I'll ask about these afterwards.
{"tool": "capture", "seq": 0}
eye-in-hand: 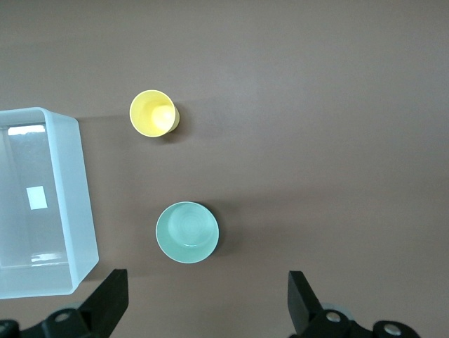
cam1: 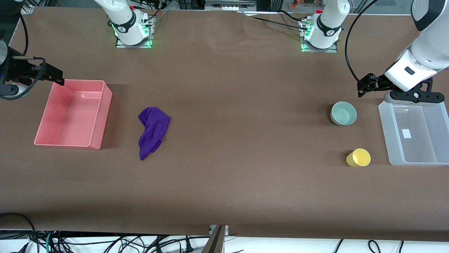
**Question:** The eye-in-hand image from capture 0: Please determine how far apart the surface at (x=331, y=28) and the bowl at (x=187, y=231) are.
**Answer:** 47.4 centimetres.

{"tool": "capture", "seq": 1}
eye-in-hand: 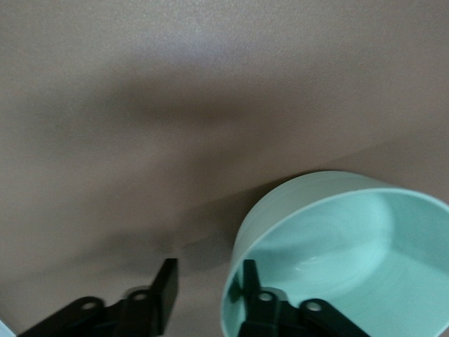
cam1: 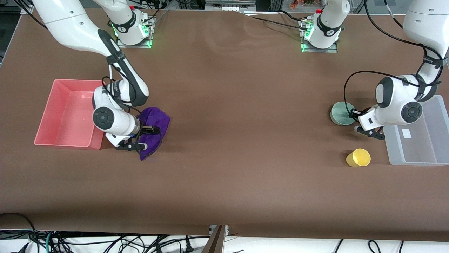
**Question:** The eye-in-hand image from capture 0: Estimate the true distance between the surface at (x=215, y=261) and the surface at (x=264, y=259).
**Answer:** 10.3 centimetres.

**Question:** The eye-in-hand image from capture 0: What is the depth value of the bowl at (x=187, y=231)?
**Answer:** 55.7 centimetres.

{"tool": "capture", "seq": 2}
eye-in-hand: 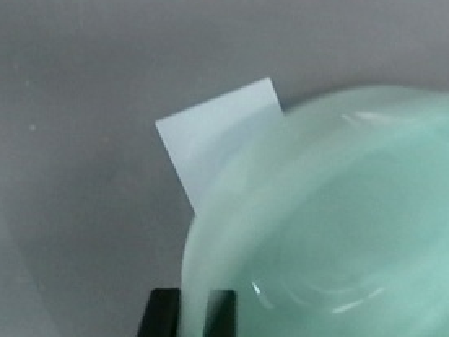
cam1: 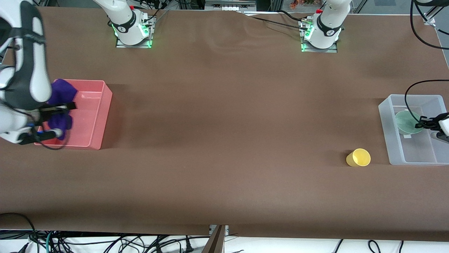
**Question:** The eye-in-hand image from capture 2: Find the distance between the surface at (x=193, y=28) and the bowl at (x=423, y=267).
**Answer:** 10.5 centimetres.

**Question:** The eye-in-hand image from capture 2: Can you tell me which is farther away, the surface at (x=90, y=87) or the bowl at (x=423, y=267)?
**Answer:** The bowl at (x=423, y=267).

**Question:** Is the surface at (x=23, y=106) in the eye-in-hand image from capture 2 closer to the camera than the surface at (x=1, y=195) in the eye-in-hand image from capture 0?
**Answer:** Yes.

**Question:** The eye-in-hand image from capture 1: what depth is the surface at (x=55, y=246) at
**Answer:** 15.7 centimetres.

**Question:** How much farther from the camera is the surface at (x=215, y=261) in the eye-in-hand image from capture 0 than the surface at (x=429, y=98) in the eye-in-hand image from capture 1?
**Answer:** 43.6 centimetres.

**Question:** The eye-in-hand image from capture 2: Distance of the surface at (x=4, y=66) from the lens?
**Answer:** 17.1 centimetres.

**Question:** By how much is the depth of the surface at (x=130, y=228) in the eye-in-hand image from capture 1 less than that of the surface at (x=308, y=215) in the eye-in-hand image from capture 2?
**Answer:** 3.7 centimetres.

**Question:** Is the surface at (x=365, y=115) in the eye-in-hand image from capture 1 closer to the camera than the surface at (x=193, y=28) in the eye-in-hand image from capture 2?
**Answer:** Yes.

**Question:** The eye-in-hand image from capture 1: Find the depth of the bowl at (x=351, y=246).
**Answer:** 17.3 centimetres.

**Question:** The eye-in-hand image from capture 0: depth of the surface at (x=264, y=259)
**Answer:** 56.5 centimetres.

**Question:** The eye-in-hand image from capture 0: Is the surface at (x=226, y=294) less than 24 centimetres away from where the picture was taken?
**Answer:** No.

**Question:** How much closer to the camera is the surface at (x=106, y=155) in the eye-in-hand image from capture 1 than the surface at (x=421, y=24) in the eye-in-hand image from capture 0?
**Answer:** 35.2 centimetres.

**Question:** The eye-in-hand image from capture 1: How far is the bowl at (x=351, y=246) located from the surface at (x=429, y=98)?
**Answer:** 9.5 centimetres.

